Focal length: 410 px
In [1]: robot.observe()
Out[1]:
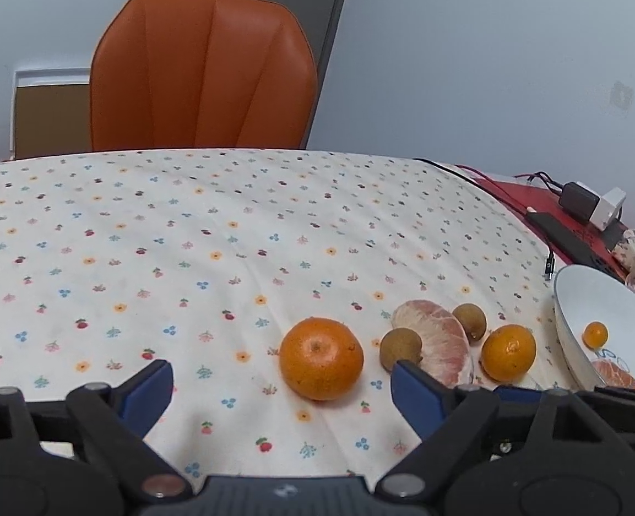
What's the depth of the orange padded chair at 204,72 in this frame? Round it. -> 0.82 metres
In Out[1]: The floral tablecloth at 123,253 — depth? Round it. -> 0.26 metres
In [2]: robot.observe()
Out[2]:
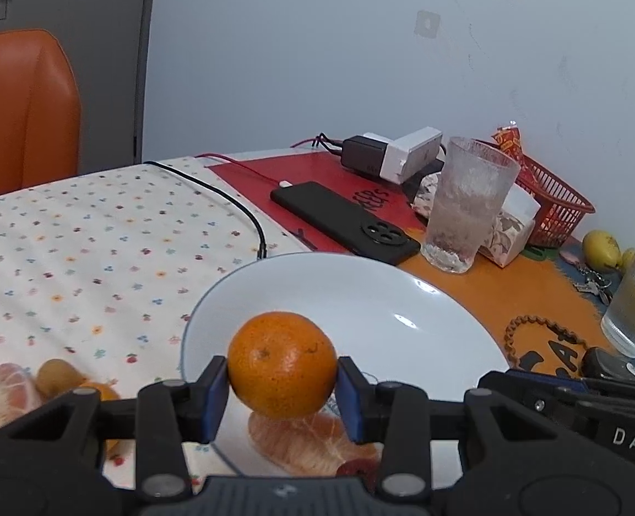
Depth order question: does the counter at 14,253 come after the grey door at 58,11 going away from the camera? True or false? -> false
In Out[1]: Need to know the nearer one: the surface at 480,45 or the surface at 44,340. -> the surface at 44,340
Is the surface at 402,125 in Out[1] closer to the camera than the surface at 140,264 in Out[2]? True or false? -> false
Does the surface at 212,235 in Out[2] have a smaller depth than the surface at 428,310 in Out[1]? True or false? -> false
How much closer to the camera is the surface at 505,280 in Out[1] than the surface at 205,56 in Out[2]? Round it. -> 0.90 metres
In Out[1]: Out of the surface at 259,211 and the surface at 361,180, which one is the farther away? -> the surface at 361,180
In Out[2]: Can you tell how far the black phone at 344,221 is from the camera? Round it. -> 0.43 metres
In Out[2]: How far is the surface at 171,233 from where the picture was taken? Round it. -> 0.36 metres
